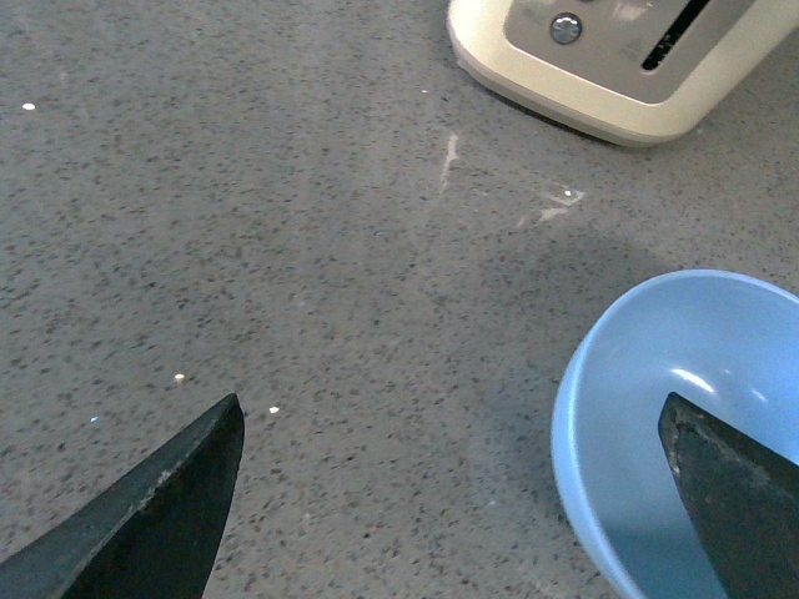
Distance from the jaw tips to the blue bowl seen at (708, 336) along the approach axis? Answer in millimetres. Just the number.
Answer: 102
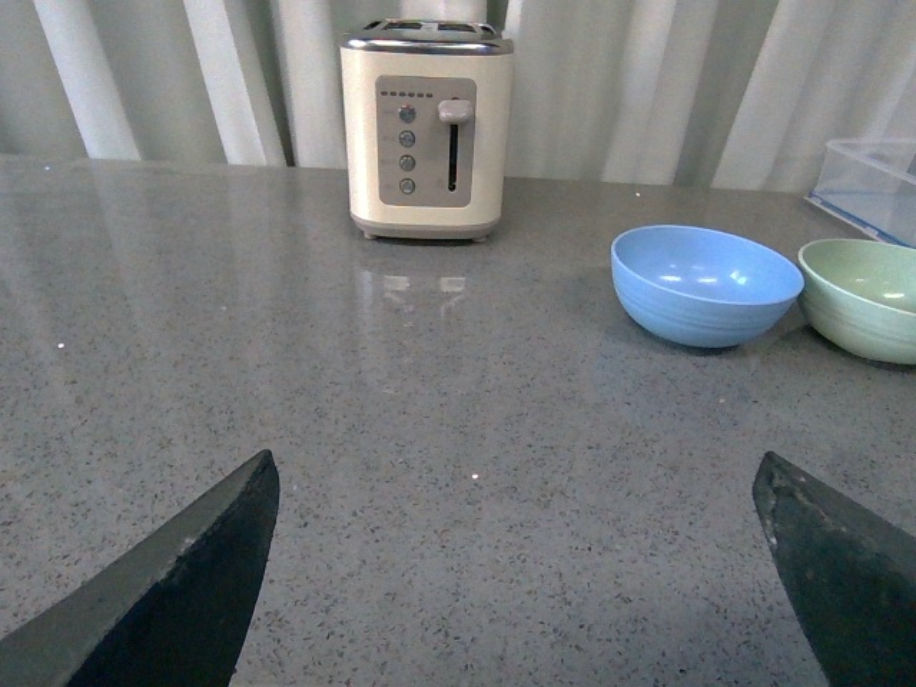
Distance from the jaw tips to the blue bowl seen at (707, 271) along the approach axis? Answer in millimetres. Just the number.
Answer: 364
